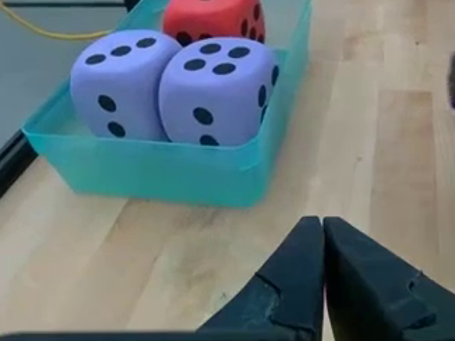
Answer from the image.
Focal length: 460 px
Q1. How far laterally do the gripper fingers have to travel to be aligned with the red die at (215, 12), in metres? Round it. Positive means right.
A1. -0.07

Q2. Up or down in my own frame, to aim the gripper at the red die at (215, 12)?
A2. up

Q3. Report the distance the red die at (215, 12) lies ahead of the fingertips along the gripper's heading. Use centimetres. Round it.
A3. 33

